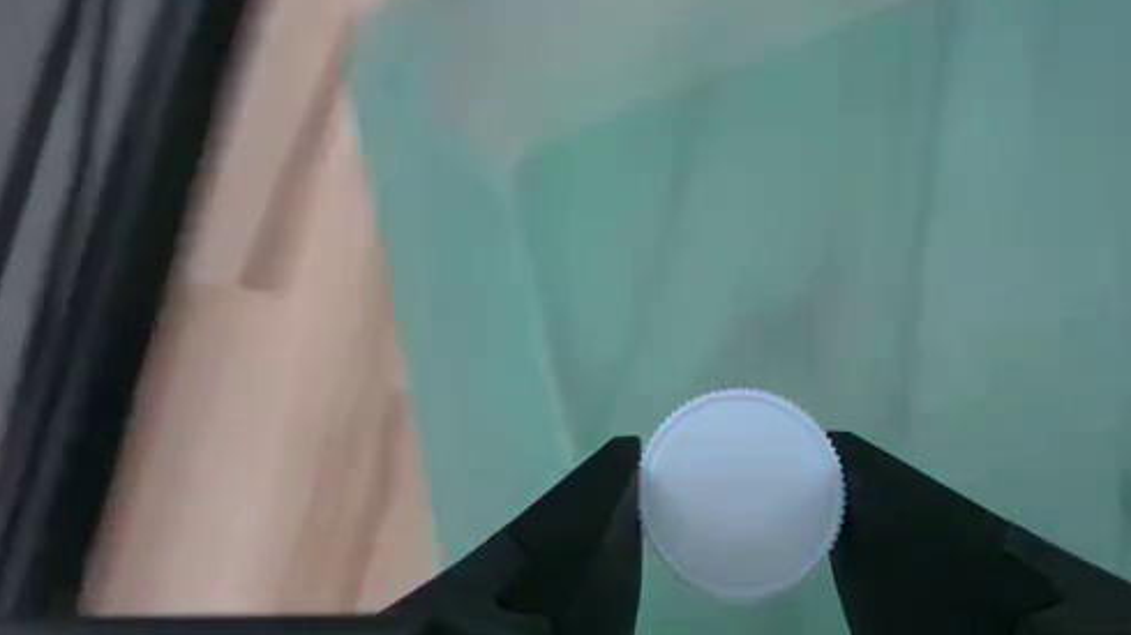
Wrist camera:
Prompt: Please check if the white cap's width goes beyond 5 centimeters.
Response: nope

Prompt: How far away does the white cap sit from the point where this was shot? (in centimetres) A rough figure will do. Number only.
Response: 10

